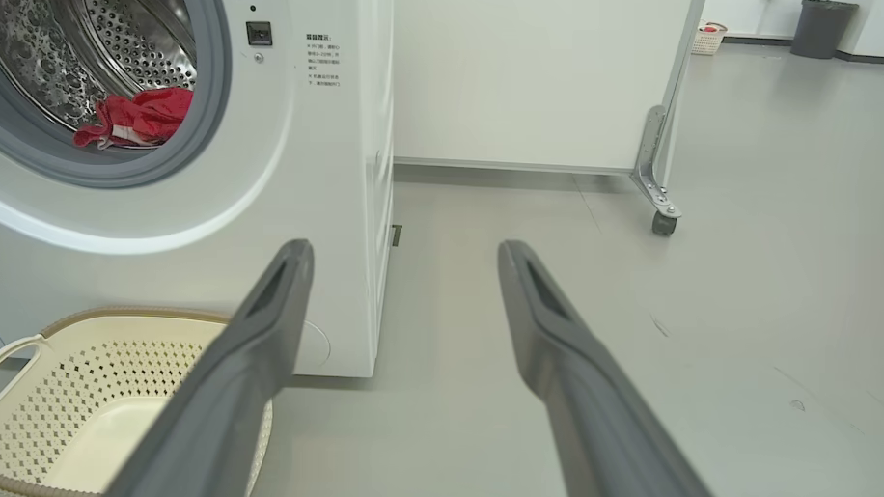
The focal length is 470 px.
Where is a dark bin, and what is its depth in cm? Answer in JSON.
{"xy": [826, 14], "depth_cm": 226.0}
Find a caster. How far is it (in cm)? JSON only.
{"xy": [663, 224], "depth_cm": 97.7}
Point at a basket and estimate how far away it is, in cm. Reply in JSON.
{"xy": [41, 449], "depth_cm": 50.6}
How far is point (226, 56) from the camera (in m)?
0.42
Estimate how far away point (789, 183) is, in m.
1.20
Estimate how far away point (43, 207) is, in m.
0.52
